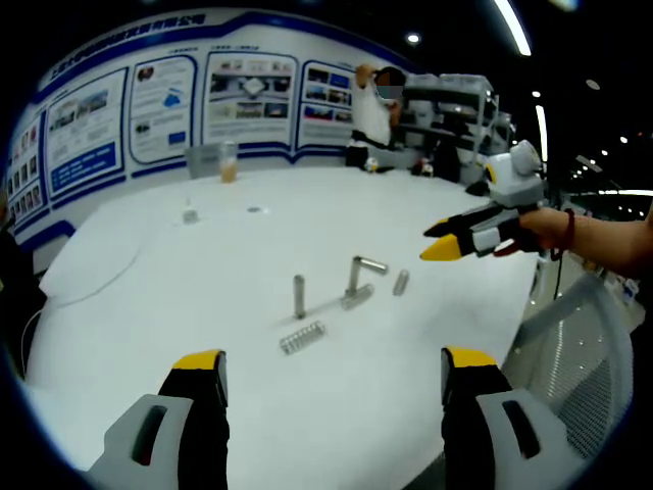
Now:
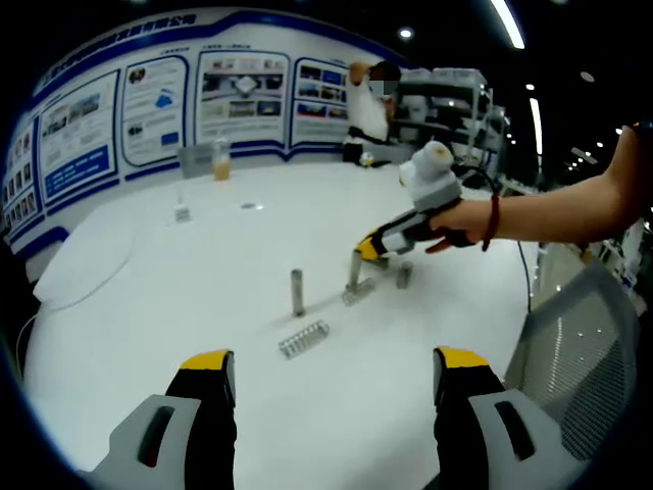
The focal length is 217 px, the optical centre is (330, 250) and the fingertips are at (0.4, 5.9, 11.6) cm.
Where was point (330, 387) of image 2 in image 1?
[326, 383]
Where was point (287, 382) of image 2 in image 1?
[286, 377]
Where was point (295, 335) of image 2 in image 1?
[294, 333]
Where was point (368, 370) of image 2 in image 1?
[363, 369]
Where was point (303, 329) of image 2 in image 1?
[302, 328]
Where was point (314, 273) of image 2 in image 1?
[315, 278]
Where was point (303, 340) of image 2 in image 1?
[301, 339]
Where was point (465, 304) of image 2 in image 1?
[461, 310]
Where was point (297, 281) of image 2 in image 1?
[299, 286]
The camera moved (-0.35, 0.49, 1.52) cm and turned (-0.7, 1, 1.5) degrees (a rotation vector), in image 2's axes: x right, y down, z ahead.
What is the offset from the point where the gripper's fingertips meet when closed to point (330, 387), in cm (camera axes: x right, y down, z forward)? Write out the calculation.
Match in image 1: (326, 383)
Lens distortion: too large to triangulate
Depth: about 16.2 cm
Right of the camera: about -0.1 cm
Down from the camera: about 12.0 cm
From the fingertips = (right, down, depth) - fingertips = (-0.1, 12.0, 16.2) - (0.4, 5.9, 11.6) = (-0.5, 6.1, 4.6) cm
Between the fingers? no
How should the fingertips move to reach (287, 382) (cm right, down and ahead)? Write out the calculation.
Match in image 1: (286, 377)
Lens distortion: too large to triangulate
Depth: about 16.3 cm
Right of the camera: about -3.9 cm
Down from the camera: about 11.7 cm
From the fingertips = (right, down, depth) - fingertips = (-3.9, 11.7, 16.3) - (0.4, 5.9, 11.6) = (-4.3, 5.8, 4.7) cm
Between the fingers? no
